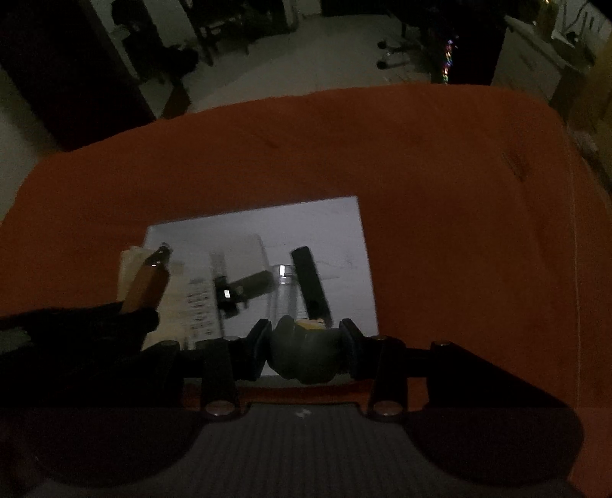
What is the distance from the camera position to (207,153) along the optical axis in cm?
50.2

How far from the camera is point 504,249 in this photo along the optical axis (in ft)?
1.07

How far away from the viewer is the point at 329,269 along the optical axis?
12.32 inches

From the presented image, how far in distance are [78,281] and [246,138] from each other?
0.42 m

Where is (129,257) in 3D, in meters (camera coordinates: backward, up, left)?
(-0.300, -0.001, 0.220)

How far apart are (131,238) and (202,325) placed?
268 millimetres

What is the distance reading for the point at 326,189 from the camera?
414 millimetres

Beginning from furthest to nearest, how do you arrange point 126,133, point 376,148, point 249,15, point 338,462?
1. point 249,15
2. point 126,133
3. point 376,148
4. point 338,462

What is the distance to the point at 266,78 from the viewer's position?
1458mm

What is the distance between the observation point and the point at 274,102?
546mm

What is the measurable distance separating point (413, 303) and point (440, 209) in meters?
0.14

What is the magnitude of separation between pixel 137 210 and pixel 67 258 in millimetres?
205

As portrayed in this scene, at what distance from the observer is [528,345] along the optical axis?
26.6 cm

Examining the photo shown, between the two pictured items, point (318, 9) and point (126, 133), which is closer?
point (126, 133)

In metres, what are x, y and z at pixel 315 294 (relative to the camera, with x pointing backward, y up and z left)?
(-0.283, -0.037, -0.005)

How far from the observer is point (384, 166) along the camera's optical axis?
1.367ft

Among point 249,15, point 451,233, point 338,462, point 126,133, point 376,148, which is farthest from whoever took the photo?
point 249,15

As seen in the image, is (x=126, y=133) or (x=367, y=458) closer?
(x=367, y=458)

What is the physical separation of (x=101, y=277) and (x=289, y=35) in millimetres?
2249

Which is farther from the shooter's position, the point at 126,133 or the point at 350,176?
the point at 126,133

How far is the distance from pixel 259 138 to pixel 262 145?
24 mm

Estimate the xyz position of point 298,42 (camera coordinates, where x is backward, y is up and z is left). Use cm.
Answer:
(-167.7, 156.5, 9.4)

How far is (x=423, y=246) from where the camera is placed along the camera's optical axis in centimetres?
34.8
